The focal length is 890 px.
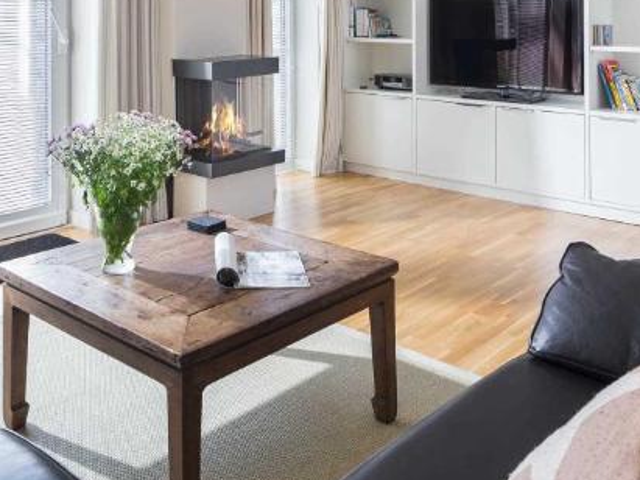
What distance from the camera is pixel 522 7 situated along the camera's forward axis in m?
5.53

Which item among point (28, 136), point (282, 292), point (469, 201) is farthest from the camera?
point (469, 201)

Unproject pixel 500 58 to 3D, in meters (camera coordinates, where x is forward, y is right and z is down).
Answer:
(5.68, 1.14, -1.15)

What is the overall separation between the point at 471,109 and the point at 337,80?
1.03 metres

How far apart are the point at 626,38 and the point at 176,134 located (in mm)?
3721

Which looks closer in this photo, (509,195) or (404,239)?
(404,239)

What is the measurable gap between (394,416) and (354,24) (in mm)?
4251

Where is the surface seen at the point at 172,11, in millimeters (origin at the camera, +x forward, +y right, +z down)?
(4852, -820, -1264)

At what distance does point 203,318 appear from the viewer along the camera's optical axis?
2136mm

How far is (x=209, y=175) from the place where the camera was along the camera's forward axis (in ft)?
15.6

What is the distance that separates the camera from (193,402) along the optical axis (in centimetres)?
195

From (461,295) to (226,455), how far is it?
1.65m

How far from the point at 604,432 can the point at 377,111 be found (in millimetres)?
5338

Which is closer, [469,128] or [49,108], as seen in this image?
[49,108]

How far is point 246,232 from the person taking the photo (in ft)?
9.40

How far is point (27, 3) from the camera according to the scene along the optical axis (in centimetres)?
447

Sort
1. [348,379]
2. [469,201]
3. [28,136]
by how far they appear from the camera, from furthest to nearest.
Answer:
[469,201] > [28,136] > [348,379]

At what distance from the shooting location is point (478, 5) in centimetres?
574

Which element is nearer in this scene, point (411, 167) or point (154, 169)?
point (154, 169)

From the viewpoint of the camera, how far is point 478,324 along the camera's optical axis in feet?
11.3

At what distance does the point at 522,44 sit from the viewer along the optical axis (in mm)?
5558

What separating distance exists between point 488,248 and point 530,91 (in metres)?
1.55

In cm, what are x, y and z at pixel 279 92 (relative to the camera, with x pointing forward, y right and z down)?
(638, -30, -106)
